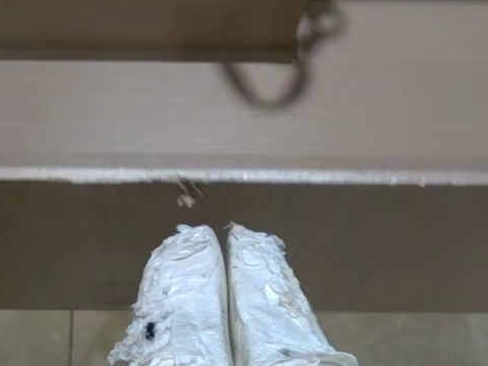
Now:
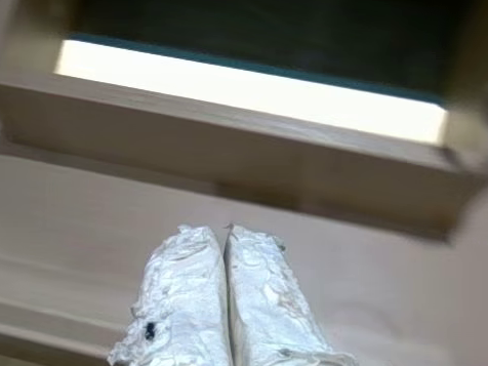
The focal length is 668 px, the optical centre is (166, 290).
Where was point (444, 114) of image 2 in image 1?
out of view
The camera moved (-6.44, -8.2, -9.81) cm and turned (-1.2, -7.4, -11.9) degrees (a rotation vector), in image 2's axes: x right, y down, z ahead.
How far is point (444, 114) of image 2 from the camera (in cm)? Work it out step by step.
Same point in image 1: out of view, so can't triangulate
Depth by eye ~ 61.6 cm
